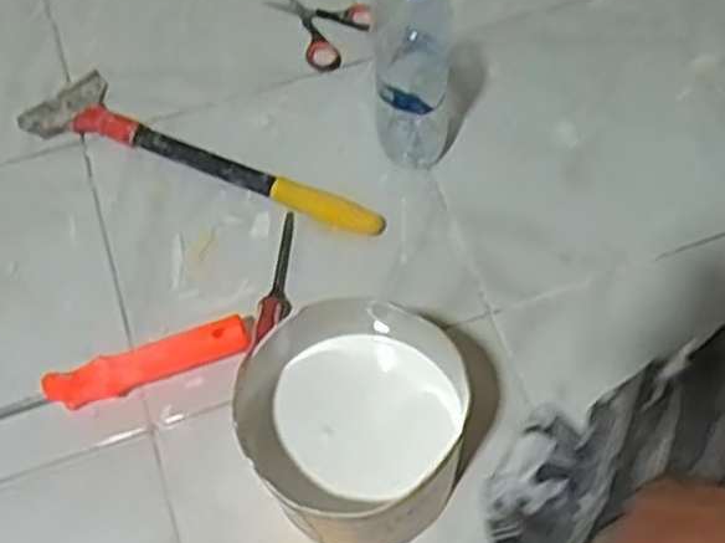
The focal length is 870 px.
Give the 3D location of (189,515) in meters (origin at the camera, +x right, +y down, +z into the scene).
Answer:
(-0.137, 0.193, 0.706)

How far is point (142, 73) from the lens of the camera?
2.919 ft

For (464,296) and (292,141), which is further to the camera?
(292,141)

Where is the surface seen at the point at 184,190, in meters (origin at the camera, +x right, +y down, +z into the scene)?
(-0.166, -0.076, 0.833)

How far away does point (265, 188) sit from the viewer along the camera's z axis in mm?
818

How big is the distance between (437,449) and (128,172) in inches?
16.31

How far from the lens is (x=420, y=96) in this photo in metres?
0.734

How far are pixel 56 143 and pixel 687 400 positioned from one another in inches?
24.50

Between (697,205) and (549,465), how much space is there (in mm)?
313

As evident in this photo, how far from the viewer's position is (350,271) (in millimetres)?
771

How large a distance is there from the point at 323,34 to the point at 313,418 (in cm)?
45.3

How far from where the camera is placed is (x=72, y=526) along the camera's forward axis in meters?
0.706

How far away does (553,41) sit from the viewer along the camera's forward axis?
885 millimetres

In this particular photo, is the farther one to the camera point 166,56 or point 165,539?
point 166,56

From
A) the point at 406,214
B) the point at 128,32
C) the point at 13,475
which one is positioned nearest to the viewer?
the point at 13,475

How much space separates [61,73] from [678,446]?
701mm

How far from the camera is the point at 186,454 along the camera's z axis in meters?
0.725

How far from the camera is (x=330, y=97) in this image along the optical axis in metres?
0.865

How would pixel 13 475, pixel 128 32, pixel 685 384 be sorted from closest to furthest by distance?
pixel 685 384, pixel 13 475, pixel 128 32

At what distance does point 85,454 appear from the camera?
73.0 centimetres

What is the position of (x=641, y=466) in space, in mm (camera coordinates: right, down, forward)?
(210, 147, 646)

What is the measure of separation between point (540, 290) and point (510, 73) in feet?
0.795
